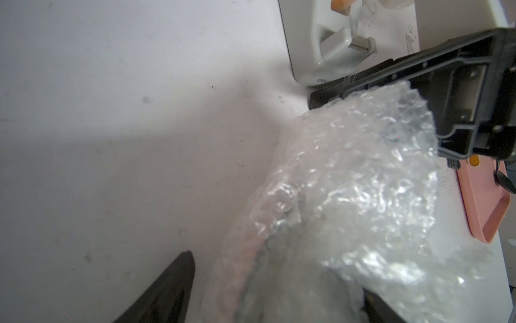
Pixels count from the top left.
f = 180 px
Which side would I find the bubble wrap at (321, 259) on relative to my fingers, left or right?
right
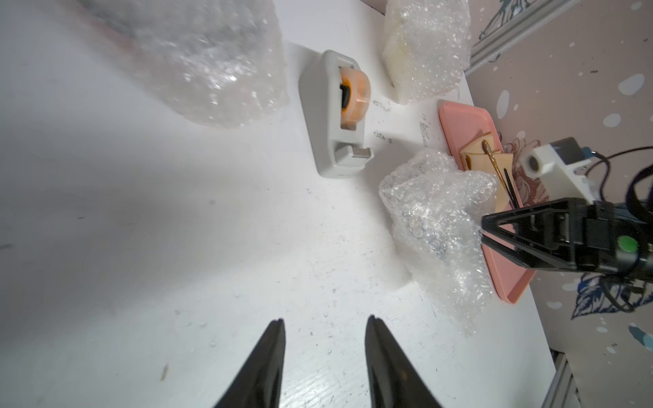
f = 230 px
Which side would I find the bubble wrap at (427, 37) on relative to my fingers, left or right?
right
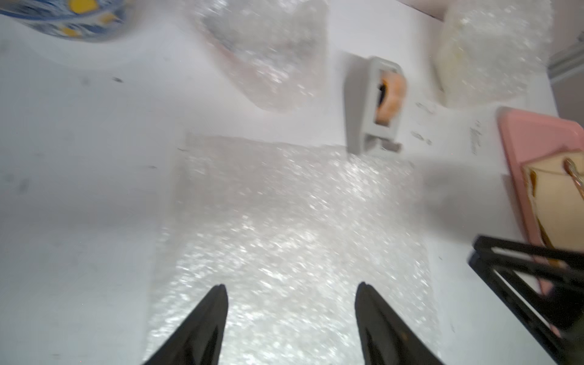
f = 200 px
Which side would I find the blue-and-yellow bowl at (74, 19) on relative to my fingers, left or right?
left
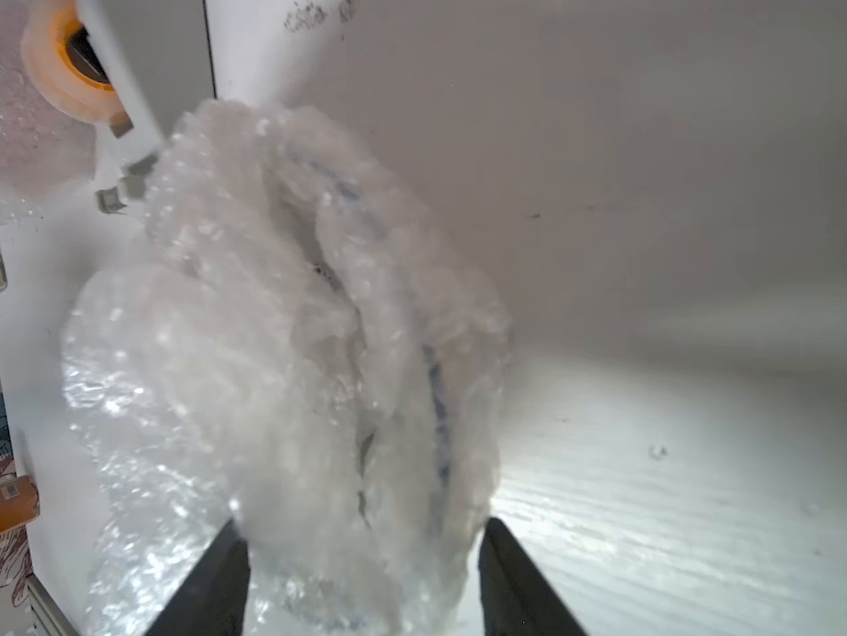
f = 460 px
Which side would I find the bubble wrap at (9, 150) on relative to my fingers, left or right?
left
